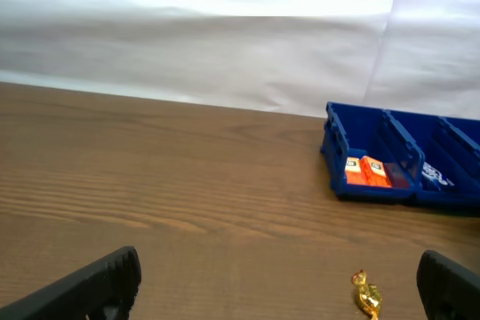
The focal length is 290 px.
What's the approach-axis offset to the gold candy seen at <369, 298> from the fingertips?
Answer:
11.2 cm
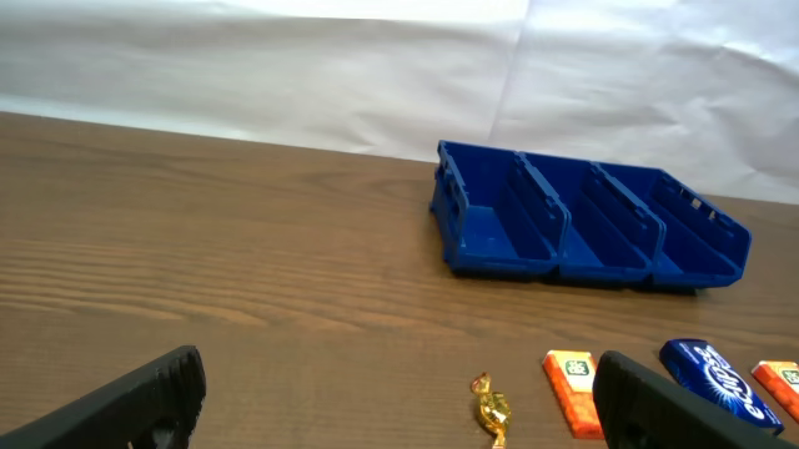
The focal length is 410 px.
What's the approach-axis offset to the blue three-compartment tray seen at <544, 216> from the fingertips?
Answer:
29.6 cm
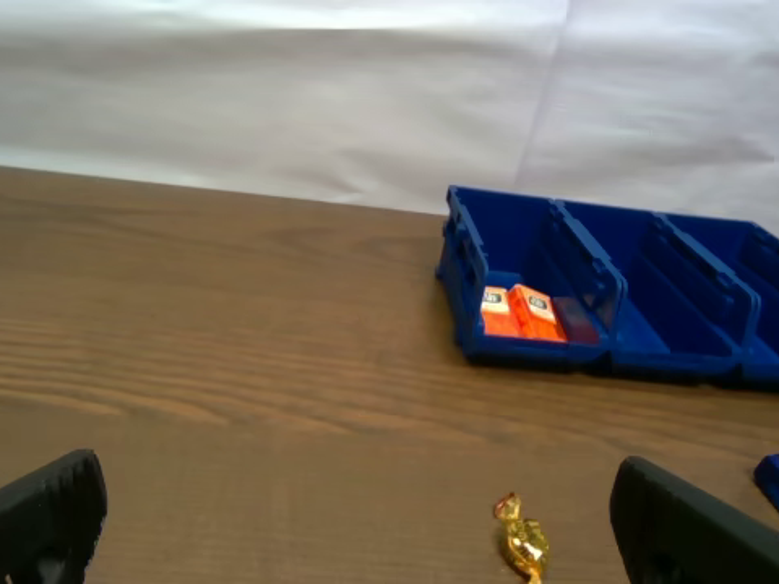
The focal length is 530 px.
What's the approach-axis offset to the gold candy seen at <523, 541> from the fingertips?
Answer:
11.2 cm
